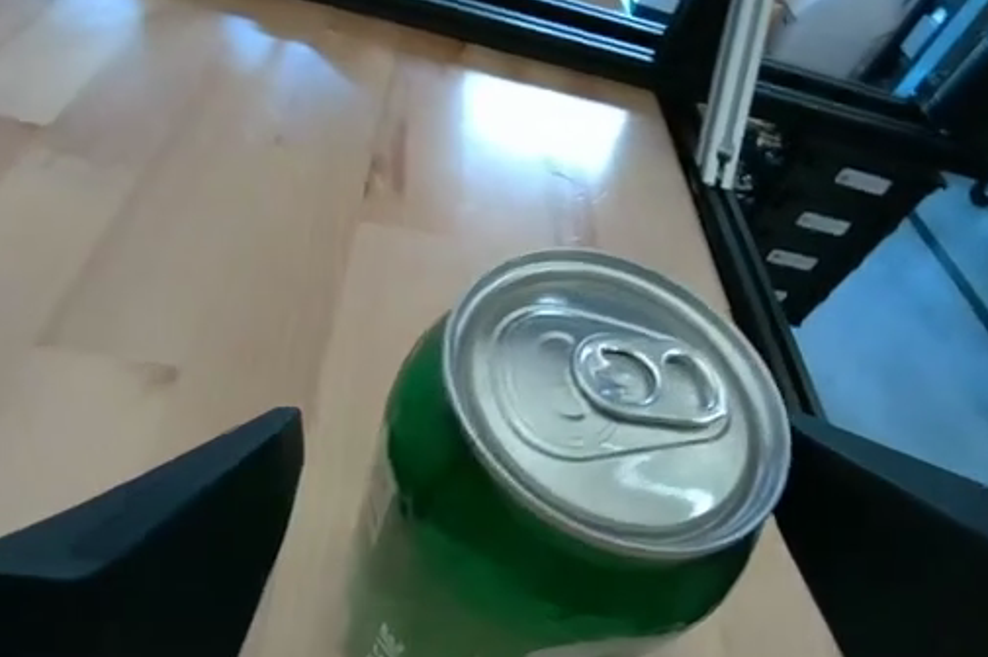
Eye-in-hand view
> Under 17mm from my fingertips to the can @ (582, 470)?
no
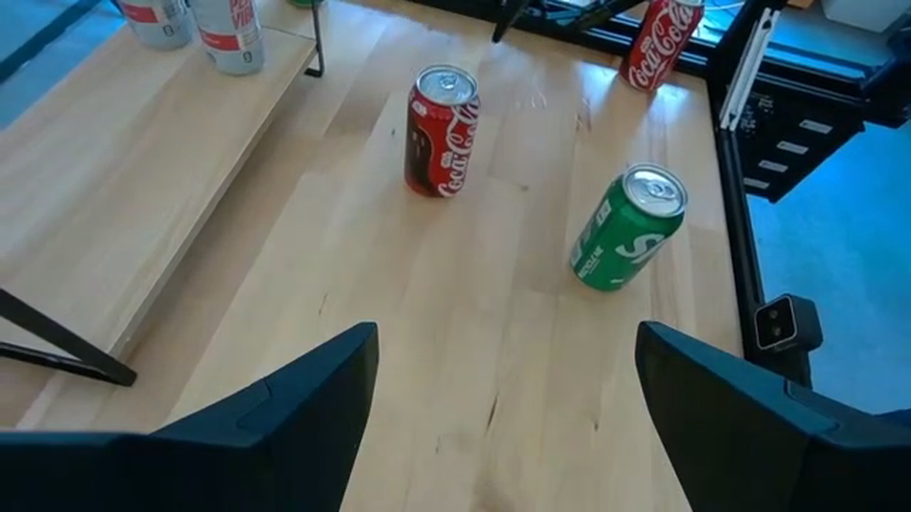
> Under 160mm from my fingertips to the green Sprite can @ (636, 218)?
no
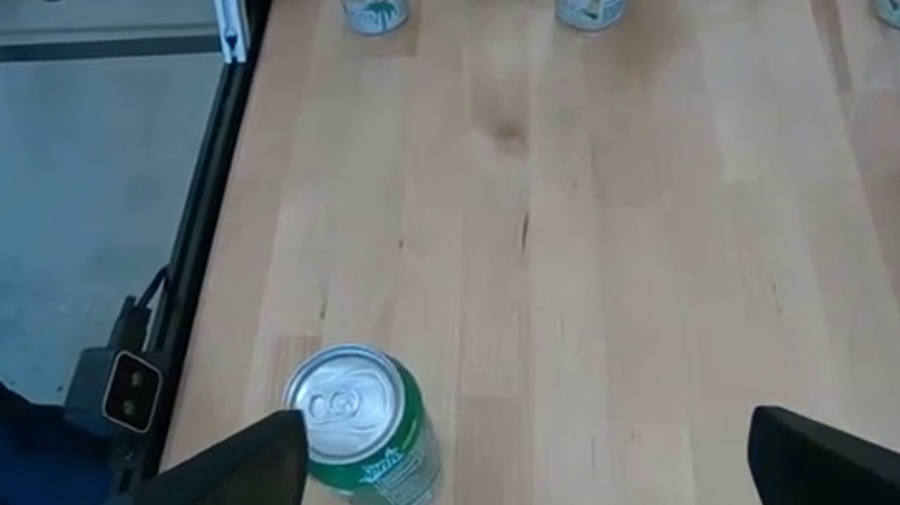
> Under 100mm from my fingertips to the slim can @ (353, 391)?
no
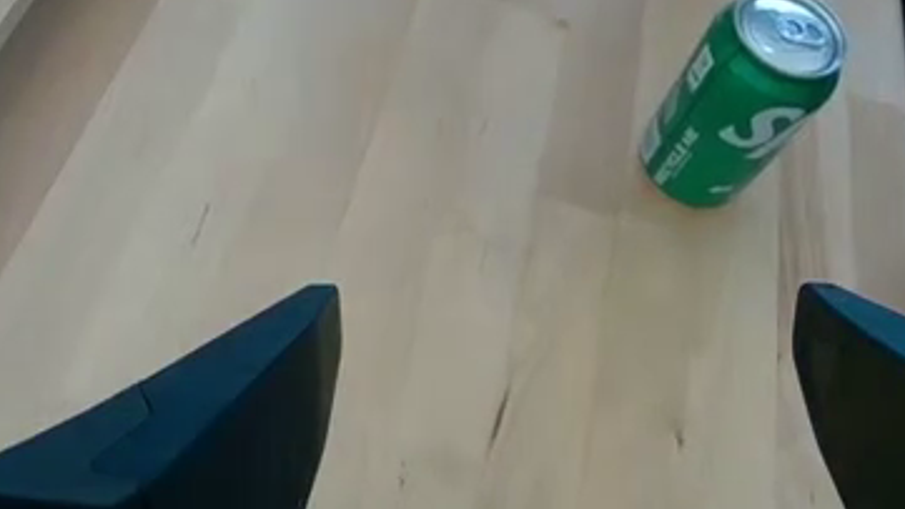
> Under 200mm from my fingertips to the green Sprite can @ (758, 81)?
no
